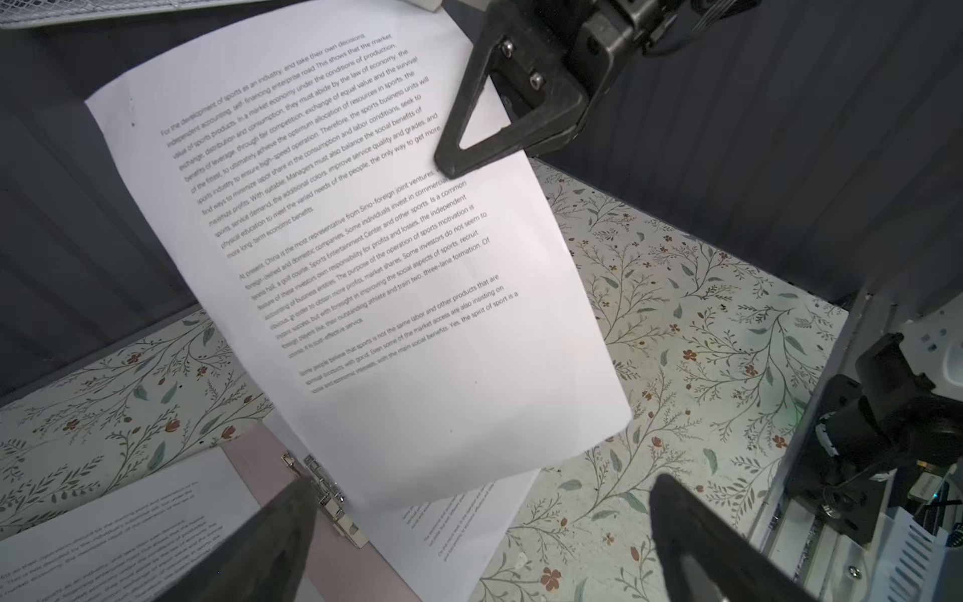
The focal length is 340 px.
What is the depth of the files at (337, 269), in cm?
18.6
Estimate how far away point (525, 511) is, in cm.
35.8
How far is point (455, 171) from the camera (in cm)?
18.1
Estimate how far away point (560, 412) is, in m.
0.203
